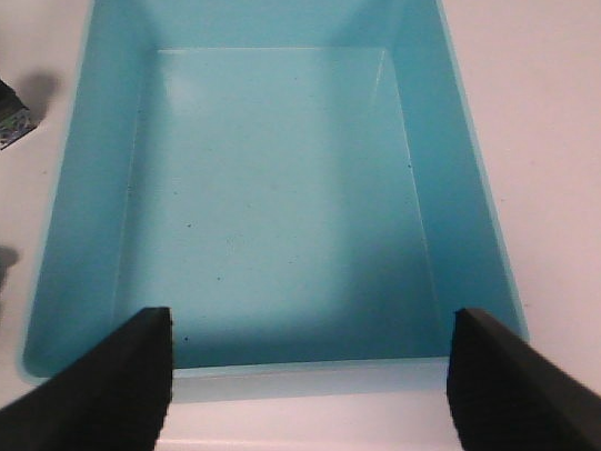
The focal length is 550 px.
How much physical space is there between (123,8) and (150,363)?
1.251 ft

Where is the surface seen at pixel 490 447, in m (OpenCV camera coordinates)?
(0.033, 0.039, 0.096)

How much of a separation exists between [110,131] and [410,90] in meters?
0.23

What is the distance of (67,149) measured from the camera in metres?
0.31

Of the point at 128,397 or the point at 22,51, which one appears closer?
the point at 128,397

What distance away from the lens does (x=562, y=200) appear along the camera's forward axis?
0.43 m

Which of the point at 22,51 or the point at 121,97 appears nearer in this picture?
the point at 121,97

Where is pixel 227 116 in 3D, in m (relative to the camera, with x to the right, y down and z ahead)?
(-0.059, -0.088, 0.442)

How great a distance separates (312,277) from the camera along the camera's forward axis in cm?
37.7

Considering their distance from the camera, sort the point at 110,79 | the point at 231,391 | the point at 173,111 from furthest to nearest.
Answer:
the point at 173,111, the point at 110,79, the point at 231,391

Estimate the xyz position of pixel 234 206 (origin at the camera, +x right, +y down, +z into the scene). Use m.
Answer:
(-0.048, -0.014, 0.401)

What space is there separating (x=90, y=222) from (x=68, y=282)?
1.88 inches

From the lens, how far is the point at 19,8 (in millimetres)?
496

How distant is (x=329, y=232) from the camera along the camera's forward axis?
394 mm

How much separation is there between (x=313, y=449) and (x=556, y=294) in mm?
200

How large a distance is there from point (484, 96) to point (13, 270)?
15.48 inches

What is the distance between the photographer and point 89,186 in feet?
1.10

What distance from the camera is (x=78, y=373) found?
0.09 metres

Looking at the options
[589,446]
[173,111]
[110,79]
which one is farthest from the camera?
[173,111]

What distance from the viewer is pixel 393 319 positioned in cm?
36.6

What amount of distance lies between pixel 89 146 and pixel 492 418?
30.4 centimetres

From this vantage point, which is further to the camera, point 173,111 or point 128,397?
point 173,111

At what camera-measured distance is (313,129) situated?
439 millimetres
